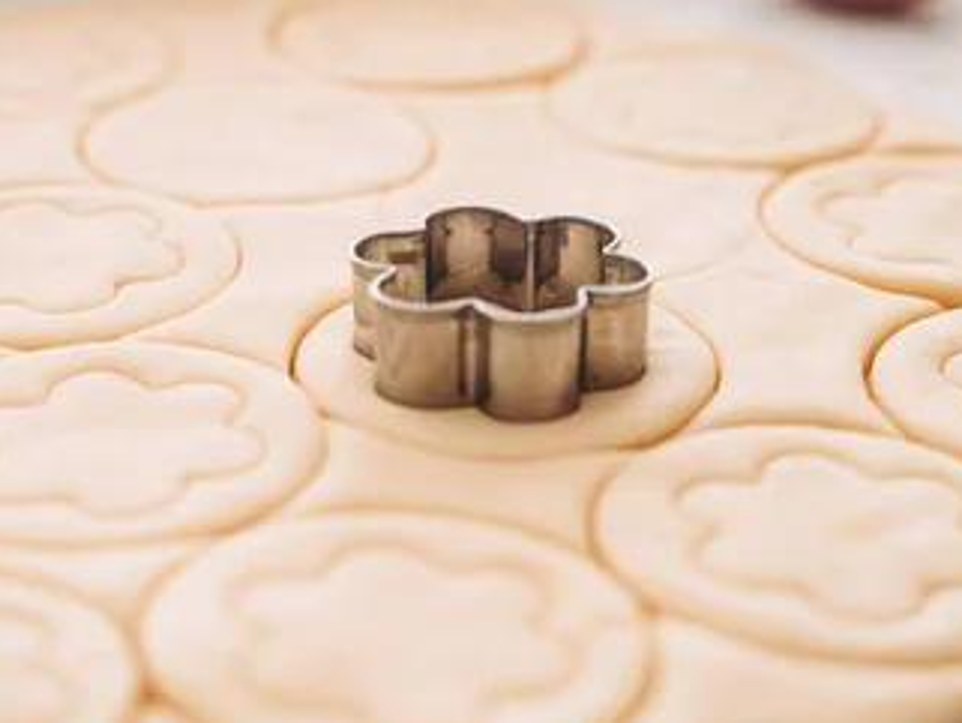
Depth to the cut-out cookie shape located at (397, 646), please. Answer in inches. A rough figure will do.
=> 16in
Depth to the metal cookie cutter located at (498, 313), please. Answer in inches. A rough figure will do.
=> 17in
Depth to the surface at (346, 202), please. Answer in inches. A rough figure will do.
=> 20in
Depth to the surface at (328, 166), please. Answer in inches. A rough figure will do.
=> 20in
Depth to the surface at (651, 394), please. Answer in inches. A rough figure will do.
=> 18in
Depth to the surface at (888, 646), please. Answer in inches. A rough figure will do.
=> 16in
